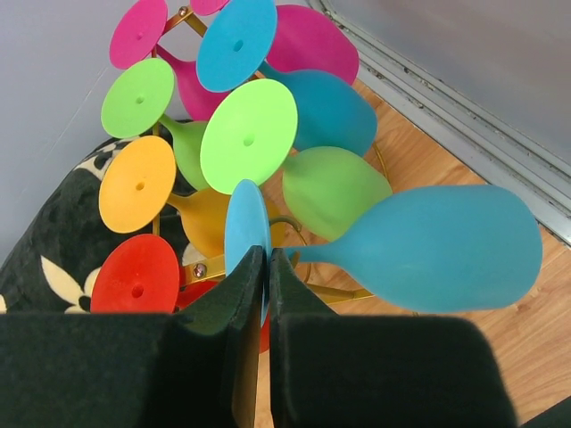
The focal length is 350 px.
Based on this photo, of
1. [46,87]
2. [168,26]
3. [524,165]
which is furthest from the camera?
[46,87]

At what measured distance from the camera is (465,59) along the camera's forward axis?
0.43 metres

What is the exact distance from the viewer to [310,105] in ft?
1.00

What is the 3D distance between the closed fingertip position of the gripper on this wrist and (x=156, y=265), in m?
0.11

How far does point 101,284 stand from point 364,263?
7.12 inches

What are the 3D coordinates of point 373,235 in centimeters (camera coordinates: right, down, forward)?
(4.6, 1.2, 17.6)

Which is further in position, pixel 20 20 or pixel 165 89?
pixel 20 20

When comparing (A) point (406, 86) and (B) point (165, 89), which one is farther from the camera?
(A) point (406, 86)

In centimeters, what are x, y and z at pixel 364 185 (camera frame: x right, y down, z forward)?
(6.3, -2.0, 26.9)

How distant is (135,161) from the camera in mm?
262

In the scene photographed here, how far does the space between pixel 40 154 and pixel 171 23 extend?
488mm

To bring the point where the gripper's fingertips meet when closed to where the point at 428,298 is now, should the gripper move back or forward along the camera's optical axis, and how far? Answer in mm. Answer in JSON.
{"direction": "forward", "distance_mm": 21}

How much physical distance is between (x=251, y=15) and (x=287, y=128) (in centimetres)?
10.3

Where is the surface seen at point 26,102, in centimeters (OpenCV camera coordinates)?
(-42.3, -17.9, 56.5)

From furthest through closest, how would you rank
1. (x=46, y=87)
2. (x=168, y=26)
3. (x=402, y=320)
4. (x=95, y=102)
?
(x=95, y=102)
(x=46, y=87)
(x=168, y=26)
(x=402, y=320)

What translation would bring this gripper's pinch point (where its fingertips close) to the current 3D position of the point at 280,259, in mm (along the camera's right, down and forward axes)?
(6, -2, -24)

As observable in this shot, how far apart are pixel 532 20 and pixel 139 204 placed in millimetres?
345

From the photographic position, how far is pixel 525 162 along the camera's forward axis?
0.43 meters

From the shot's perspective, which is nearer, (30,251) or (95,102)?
(30,251)

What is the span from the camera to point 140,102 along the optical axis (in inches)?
11.38

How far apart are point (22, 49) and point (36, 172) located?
230mm

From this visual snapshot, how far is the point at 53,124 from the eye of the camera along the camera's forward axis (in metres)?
0.61

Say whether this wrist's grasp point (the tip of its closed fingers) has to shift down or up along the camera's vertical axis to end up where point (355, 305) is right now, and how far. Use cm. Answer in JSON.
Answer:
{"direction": "down", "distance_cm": 11.4}

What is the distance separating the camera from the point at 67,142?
25.28 inches

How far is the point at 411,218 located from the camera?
171 millimetres

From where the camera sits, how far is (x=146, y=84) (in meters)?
0.29

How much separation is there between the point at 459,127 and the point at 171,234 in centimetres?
43.4
